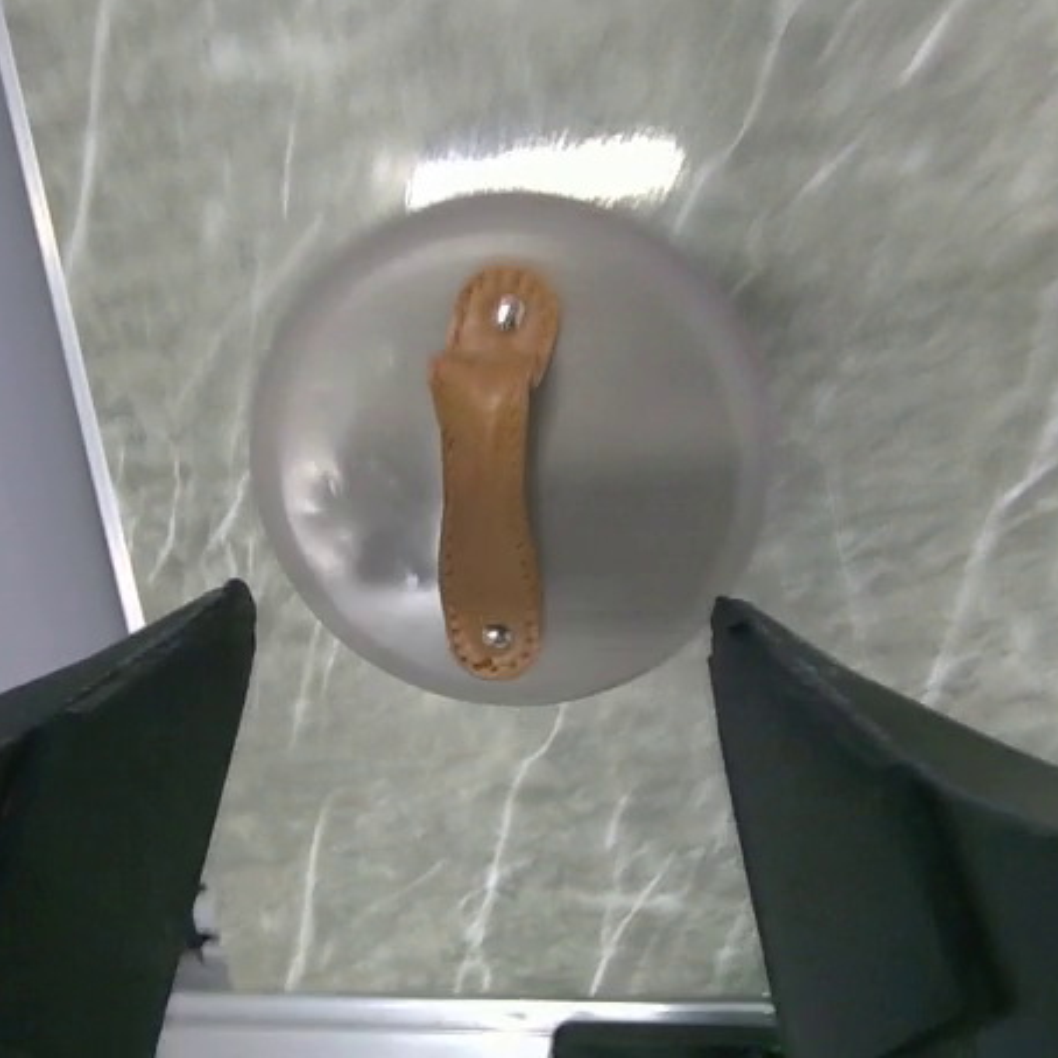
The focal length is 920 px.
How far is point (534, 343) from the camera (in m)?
0.168
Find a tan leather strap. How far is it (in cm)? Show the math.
Pixel: (490, 499)
Edge pixels: (474, 671), (499, 264)
Size in the image = sqrt((499 - 474)^2 + (671 - 264)^2) = 408 px
Physical size: about 8.1 cm
Distance = focal length * physical size / size in the image = 920 * 8.1 / 408 = 18.3 cm
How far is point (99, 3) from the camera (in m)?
0.321
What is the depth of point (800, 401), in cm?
32.7
